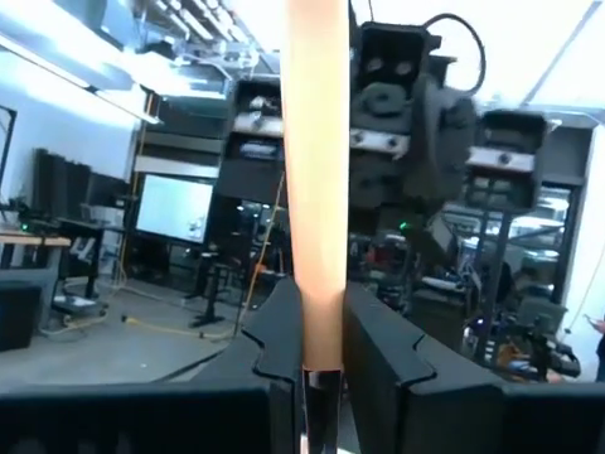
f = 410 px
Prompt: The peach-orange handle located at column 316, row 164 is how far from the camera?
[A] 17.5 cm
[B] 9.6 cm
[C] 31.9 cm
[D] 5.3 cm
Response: B

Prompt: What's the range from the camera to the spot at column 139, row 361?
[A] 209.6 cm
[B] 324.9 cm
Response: B

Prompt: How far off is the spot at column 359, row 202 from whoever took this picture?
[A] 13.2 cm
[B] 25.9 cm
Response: B

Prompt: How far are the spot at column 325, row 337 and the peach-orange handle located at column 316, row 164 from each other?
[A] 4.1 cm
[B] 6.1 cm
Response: A

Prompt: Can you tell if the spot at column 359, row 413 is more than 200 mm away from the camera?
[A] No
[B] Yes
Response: A

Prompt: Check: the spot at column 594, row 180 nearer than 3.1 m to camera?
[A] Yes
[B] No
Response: B

